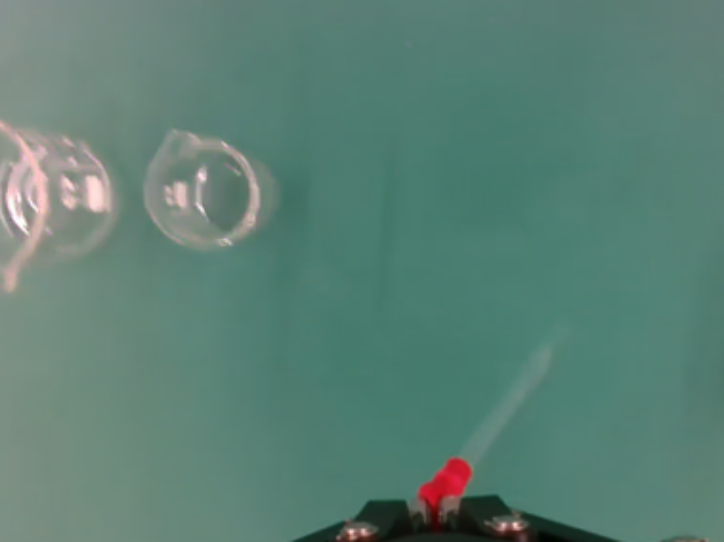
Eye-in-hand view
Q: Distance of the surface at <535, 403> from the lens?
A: 46.5 centimeters
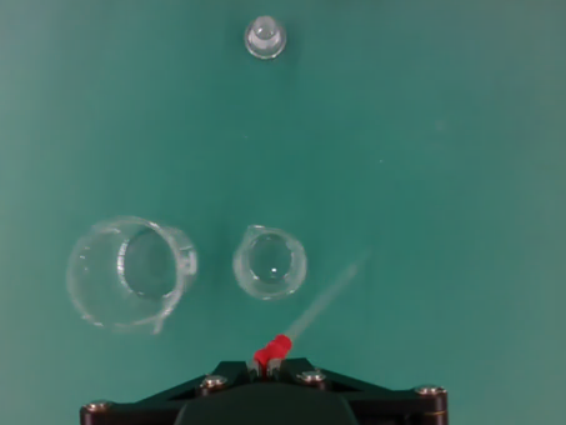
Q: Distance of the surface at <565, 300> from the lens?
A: 53.4 centimeters
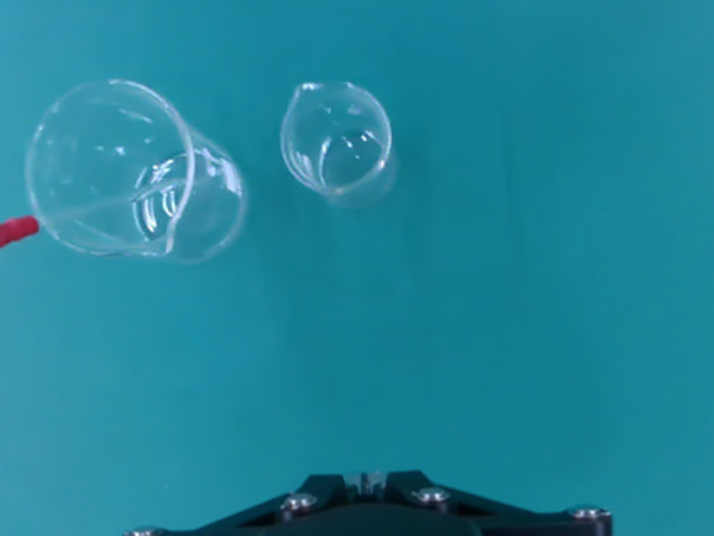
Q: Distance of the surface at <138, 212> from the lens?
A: 48.9 centimeters
